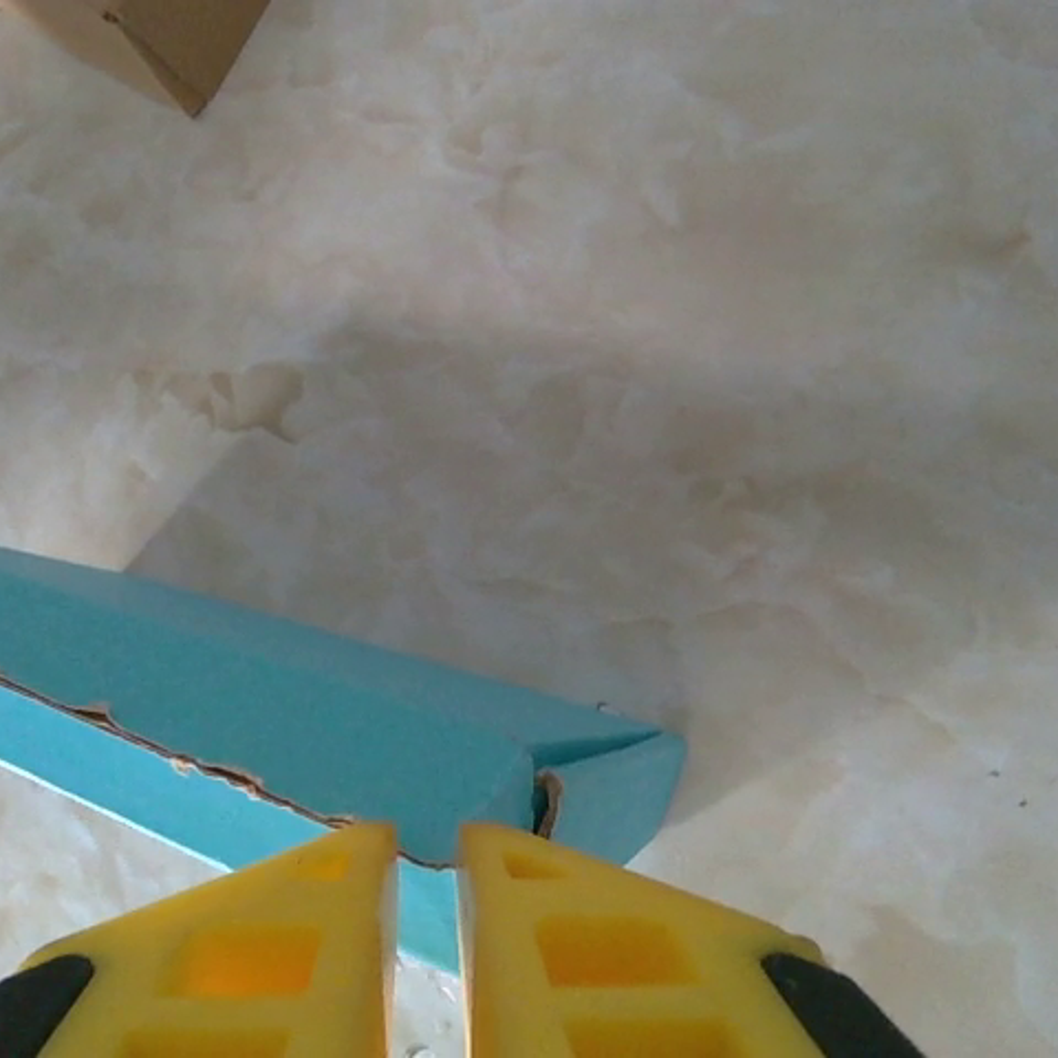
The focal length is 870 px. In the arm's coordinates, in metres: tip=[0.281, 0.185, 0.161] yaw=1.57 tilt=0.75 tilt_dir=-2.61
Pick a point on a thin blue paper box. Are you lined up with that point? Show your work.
Thin blue paper box: at (234, 728)
Spot straight below the gripper: (448, 857)
Gap right in the picture ~ -0.035 m
Gap up in the picture ~ 0.014 m
Picture right, in the arm's axes = (cos(yaw), sin(yaw)) = (cos(1.57), sin(1.57)) = (0.001, 1.000)
Picture up, in the arm's axes = (-sin(yaw), cos(yaw)) = (-1.000, 0.001)
Move = gap right * picture right + gap up * picture up = -0.035 * (0.001, 1.000) + 0.014 * (-1.000, 0.001) = (-0.014, -0.035) m
Goal = tip + move = (0.281, 0.185) + (-0.014, -0.035) = (0.267, 0.150) m
Length of the move = sqrt((-0.014)**2 + (-0.035)**2) = 0.038 m
Lined up (within 0.02 m)? 0.038 >= 0.02, so no
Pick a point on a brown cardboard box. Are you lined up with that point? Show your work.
Brown cardboard box: at (170, 49)
Spot straight below the gripper: (448, 857)
Gap right in the picture ~ -0.152 m
Gap up in the picture ~ 0.240 m
Picture right, in the arm's axes = (cos(yaw), sin(yaw)) = (cos(1.57), sin(1.57)) = (0.001, 1.000)
Picture up, in the arm's axes = (-sin(yaw), cos(yaw)) = (-1.000, 0.001)
Move = gap right * picture right + gap up * picture up = -0.152 * (0.001, 1.000) + 0.240 * (-1.000, 0.001) = (-0.240, -0.152) m
Goal = tip + move = (0.281, 0.185) + (-0.240, -0.152) = (0.041, 0.033) m
Length of the move = sqrt((-0.240)**2 + (-0.152)**2) = 0.284 m
Lined up (within 0.02 m)? 0.284 >= 0.02, so no
